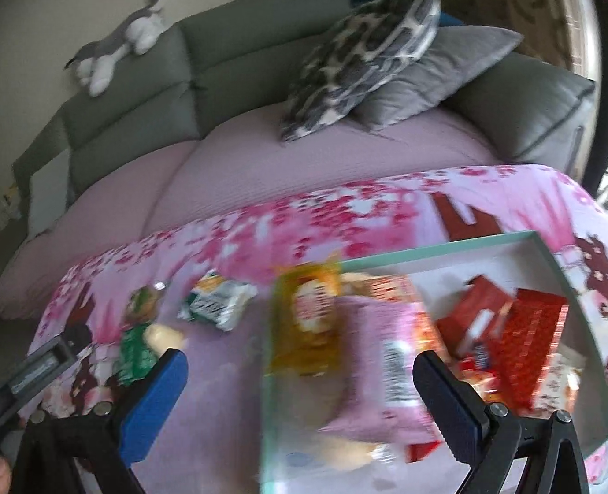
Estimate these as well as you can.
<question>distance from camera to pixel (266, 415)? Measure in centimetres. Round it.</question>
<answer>approx. 17 cm</answer>
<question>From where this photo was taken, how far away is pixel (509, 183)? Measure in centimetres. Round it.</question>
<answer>approx. 31 cm</answer>
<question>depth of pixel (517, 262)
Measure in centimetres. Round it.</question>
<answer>approx. 22 cm</answer>
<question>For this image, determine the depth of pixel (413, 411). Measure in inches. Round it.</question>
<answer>approx. 4 in</answer>
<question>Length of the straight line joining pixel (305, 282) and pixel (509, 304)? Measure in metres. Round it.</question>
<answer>approx. 0.18 m</answer>
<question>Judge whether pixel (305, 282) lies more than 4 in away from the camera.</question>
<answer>yes</answer>
